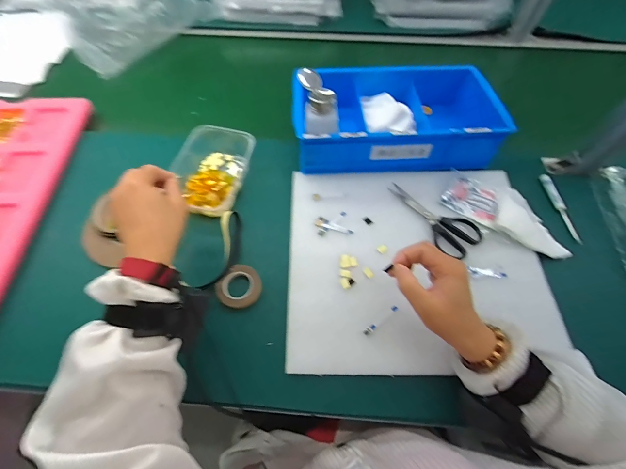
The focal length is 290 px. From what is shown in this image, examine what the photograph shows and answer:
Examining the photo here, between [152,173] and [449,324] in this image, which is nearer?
[449,324]

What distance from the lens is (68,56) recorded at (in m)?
0.704

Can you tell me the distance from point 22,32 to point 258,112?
1.950 ft

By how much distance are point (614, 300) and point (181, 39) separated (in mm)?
1037

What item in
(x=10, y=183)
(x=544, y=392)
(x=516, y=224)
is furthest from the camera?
(x=10, y=183)

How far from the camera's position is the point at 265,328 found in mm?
407

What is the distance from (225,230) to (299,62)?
64.3 cm

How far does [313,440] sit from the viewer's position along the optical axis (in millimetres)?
454

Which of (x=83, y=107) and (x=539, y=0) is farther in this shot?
(x=539, y=0)

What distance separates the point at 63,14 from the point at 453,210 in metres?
1.023

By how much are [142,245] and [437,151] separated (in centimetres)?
45.6

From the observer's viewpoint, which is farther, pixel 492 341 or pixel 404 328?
pixel 404 328

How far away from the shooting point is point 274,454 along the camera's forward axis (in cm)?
46.4

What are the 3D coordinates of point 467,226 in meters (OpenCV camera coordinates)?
(0.237, -0.013, 0.448)

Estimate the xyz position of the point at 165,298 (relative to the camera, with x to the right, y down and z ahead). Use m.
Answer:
(-0.152, 0.065, 0.300)

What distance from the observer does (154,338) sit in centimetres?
30.5

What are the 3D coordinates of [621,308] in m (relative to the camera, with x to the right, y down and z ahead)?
(0.433, 0.104, 0.410)

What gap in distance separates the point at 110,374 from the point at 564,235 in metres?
0.612

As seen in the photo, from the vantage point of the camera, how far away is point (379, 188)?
1.670ft

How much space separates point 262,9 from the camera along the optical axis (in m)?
0.751

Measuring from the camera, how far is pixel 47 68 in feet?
2.248

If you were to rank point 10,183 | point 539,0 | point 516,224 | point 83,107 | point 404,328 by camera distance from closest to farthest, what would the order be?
point 404,328, point 516,224, point 10,183, point 83,107, point 539,0

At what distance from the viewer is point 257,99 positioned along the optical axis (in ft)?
2.875
